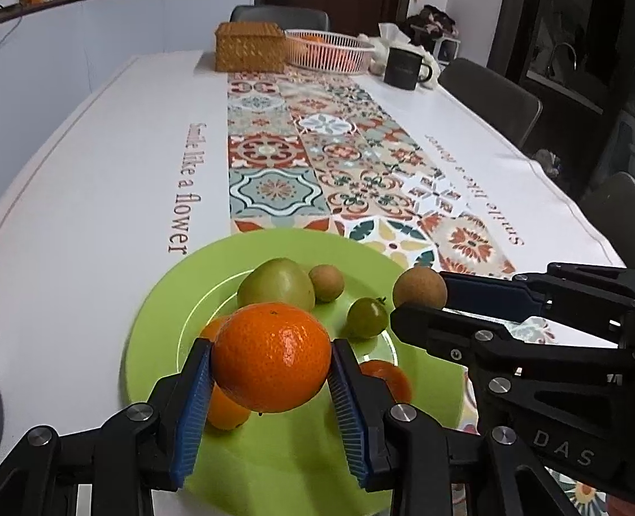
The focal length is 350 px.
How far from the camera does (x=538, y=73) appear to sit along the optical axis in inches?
66.08

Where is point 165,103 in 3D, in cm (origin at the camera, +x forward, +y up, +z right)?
(52.0, 27.3, -25.6)

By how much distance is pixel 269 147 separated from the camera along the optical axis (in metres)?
0.431

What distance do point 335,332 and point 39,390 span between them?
0.214 meters

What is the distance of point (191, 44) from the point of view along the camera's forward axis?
1.441m

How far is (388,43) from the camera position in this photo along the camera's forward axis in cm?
83.2

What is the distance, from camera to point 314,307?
0.752 ft

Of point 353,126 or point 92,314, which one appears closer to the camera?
point 92,314

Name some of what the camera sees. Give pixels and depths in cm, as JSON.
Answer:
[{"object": "stem-up mandarin", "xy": [271, 356], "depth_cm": 9.3}]

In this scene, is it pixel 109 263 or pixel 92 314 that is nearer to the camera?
pixel 92 314

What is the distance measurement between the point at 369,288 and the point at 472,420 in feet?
0.418

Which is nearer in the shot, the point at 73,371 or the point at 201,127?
the point at 73,371

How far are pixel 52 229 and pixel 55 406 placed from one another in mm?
192

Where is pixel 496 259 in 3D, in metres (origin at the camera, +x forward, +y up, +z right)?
(0.343, -0.001, 0.196)

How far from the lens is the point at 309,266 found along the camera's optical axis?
0.271 m

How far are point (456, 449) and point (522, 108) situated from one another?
834 millimetres

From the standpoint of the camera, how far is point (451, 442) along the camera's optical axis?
0.231 feet

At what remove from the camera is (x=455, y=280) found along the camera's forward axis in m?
0.159
